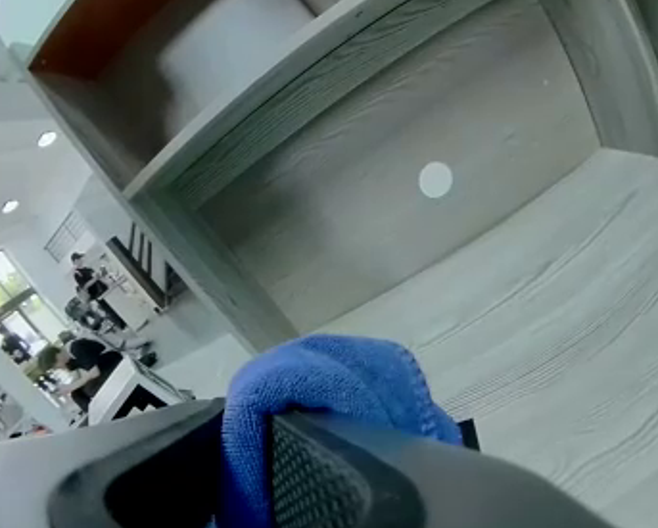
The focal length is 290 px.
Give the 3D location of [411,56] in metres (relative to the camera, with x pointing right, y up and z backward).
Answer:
(0.120, 0.263, -0.334)

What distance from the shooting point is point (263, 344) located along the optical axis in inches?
14.35

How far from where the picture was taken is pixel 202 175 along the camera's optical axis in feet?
1.174

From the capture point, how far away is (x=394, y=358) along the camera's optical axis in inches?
4.61

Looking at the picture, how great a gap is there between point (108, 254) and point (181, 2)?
3.789 metres

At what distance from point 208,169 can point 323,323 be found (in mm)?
304

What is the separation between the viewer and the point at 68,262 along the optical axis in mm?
2914

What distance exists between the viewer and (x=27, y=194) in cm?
224.7

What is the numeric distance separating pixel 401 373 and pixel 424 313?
0.936 feet

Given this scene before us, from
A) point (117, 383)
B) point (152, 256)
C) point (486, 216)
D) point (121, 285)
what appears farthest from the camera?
point (152, 256)

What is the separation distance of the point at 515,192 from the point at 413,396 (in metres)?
0.430

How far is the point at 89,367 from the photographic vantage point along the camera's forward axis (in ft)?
5.782

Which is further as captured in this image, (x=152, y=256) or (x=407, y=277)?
(x=152, y=256)

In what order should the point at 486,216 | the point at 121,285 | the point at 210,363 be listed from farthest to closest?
the point at 121,285 > the point at 210,363 > the point at 486,216

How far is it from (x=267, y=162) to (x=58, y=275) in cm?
438.9

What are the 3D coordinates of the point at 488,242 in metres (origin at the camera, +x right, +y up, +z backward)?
(0.234, 0.029, -0.420)

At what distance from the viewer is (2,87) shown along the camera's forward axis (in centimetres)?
100.8

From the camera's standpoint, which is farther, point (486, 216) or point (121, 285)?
point (121, 285)

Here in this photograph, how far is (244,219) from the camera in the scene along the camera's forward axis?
40.5 cm

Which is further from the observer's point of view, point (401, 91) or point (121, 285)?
point (121, 285)

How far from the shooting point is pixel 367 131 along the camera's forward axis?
1.224 feet

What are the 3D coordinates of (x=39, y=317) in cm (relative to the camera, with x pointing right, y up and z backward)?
(-378.7, -80.0, -260.0)

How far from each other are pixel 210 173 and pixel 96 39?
0.790ft
